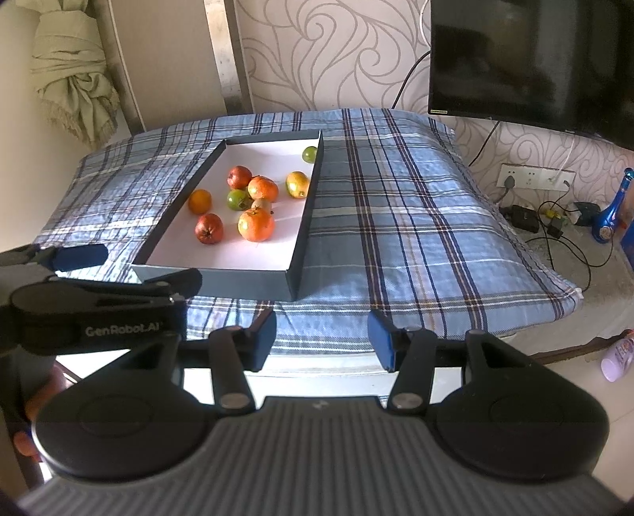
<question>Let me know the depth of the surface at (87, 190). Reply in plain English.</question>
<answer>From the viewpoint of this photo, the surface at (87, 190) is 20.1in away.</answer>
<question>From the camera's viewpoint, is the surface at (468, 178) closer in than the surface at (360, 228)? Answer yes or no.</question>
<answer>No</answer>
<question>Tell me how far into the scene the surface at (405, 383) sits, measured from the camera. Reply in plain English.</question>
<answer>In camera coordinates, the surface at (405, 383) has a depth of 2.5in.</answer>
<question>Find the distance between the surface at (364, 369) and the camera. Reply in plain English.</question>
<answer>The surface at (364, 369) appears at a camera distance of 9.2in.</answer>
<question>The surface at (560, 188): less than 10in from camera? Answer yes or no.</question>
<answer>No</answer>
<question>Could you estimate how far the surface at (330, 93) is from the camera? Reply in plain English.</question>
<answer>From the lens, the surface at (330, 93) is about 27.2in away.</answer>
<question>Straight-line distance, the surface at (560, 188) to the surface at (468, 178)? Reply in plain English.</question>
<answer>The straight-line distance between the surface at (560, 188) and the surface at (468, 178) is 28.3in.</answer>
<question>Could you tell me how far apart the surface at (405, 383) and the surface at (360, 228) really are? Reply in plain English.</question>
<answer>Measured point to point, the surface at (405, 383) and the surface at (360, 228) are 10.5in apart.</answer>
